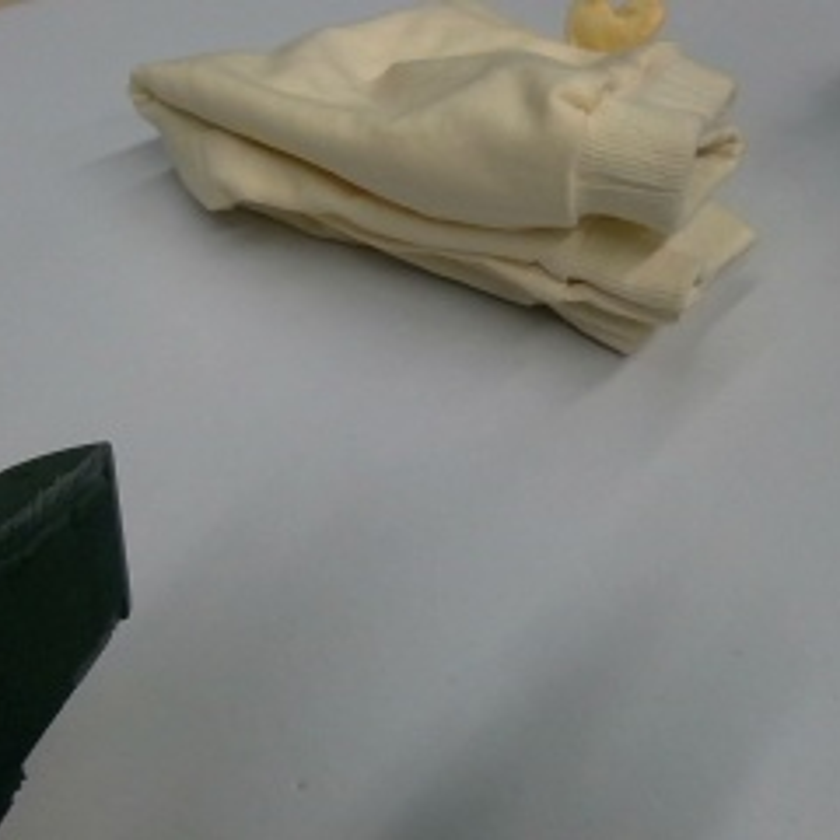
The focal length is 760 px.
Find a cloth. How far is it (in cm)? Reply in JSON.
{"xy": [516, 159], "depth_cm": 19.5}
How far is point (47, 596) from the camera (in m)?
0.072
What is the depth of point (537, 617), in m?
0.181
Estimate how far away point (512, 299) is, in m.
0.246
